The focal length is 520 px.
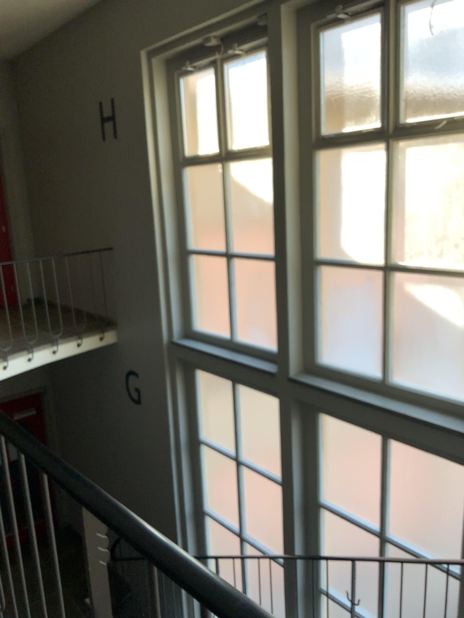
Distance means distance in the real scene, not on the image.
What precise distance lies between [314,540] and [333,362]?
1.57 meters

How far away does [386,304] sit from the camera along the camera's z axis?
358 centimetres

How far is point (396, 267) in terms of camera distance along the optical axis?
3.44m

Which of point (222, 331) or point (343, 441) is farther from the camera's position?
point (222, 331)

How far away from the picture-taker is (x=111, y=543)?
1035 mm

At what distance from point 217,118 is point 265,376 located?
2.27m

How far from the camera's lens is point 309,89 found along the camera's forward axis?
12.1 ft

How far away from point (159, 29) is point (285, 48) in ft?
4.73

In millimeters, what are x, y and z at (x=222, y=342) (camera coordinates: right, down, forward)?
(-99, 333, 4859)

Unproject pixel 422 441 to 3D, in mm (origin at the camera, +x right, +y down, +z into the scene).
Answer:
(1225, 869, 3355)

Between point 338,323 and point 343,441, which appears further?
point 343,441

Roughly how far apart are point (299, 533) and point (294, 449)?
0.75 metres

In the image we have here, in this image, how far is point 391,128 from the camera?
10.8 ft

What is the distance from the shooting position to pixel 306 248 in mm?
3973

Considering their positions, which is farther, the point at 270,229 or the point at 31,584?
the point at 270,229

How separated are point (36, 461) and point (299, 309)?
3.03 m

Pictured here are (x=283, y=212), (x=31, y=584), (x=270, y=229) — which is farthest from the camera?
(x=270, y=229)

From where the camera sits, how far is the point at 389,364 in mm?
3660

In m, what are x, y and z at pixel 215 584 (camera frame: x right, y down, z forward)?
(-0.03, 0.40, 0.76)

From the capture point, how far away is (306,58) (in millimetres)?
3646

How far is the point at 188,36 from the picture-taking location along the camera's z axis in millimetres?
4312

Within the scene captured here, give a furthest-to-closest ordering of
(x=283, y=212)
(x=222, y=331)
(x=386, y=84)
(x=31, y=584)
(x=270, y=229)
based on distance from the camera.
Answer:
(x=222, y=331) > (x=270, y=229) > (x=283, y=212) > (x=386, y=84) > (x=31, y=584)

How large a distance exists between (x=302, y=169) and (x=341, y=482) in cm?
261
